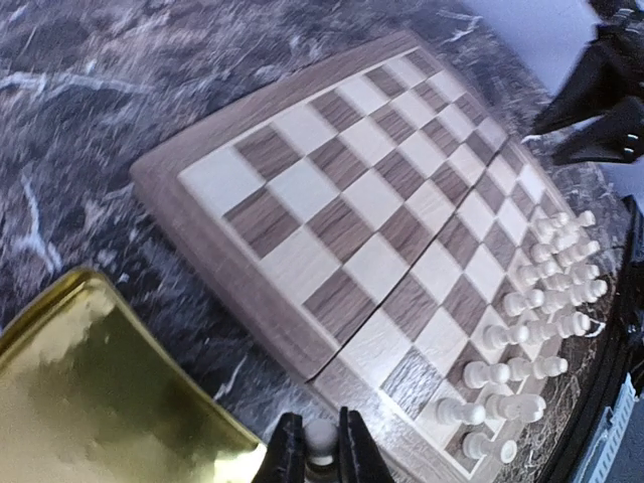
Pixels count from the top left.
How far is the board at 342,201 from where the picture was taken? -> ~0.193 m.
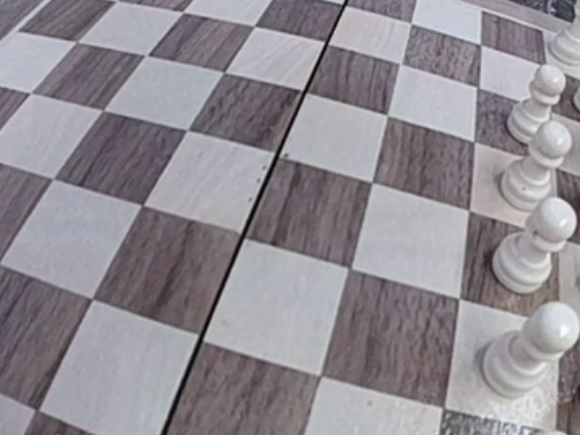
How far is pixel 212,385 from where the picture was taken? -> ~0.120 m.
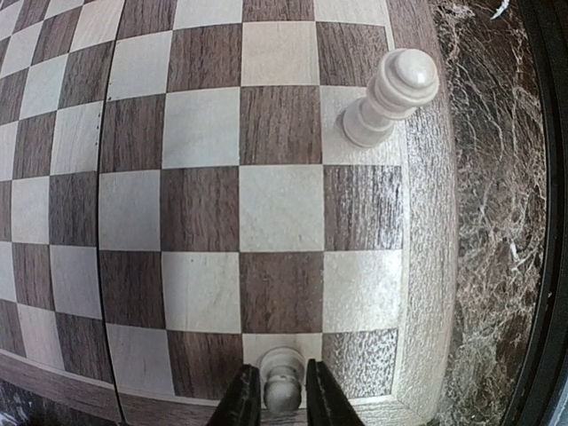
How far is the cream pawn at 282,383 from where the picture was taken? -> ~0.082 m.
